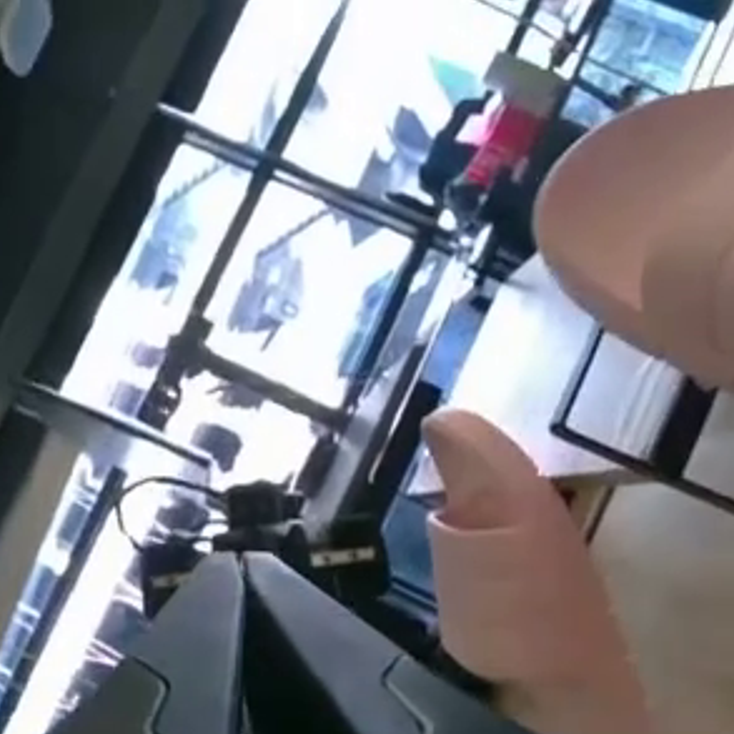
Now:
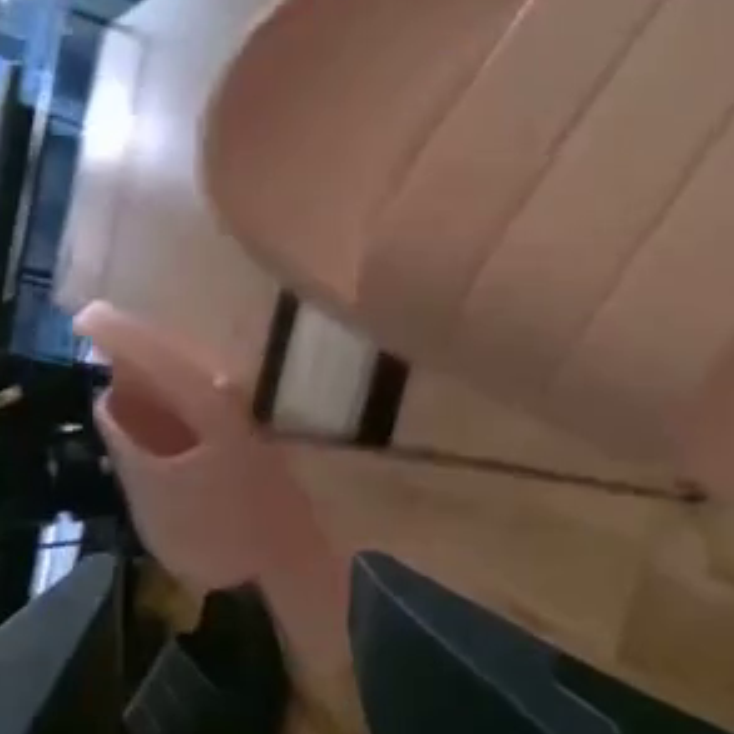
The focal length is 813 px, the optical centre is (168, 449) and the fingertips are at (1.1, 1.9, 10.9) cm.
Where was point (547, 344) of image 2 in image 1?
out of view
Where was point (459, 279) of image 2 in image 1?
[710, 269]
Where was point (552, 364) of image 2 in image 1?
out of view
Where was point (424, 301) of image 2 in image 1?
[689, 298]
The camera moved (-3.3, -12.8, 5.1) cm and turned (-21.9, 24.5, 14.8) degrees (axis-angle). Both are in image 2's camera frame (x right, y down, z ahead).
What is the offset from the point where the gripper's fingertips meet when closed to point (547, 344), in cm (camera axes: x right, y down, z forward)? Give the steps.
Same point in image 1: out of view, so can't triangulate
Depth ≈ 16.3 cm
Right of the camera = (x - centre x) × depth / focal length = (547 - 168) × 16.3 / 813 = 7.6 cm
Down from the camera = (y - centre y) × depth / focal length = (344 - 449) × 16.3 / 813 = -2.1 cm
Offset = (right, down, depth) - fingertips = (7.6, -2.1, 16.3) - (1.1, 1.9, 10.9) = (6.5, -4.0, 5.4) cm
If I closed now, would that point be between the fingertips? no
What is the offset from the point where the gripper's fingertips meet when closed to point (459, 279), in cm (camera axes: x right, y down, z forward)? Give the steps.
Same point in image 1: (710, 269)
Lens distortion: small
Corrected for the turn = (710, 269) rotated by (21.9, -24.5, -14.8) degrees = (253, -143)
Disparity in y = -143 - 279 = -422 px
Pixels from centre = -143 - 449 = -592 px
Depth = (focal length × move down - pixels from centre × move ahead) / disparity = (813 × (-12.8) - (-592) × 5.1) / (-422) = (-10406.4 - (-3019.2)) / (-422) = -7387.2 / (-422) = 17.5 cm
Right of the camera = (x - centre x) × depth / focal length = (459 - 168) × 17.5 / 813 = 6.3 cm
Down from the camera = (y - centre y) × depth / focal length = (279 - 449) × 17.5 / 813 = -3.7 cm
Offset = (right, down, depth) - fingertips = (6.3, -3.7, 17.5) - (1.1, 1.9, 10.9) = (5.2, -5.6, 6.6) cm
If I closed now, would that point be between the fingertips? no
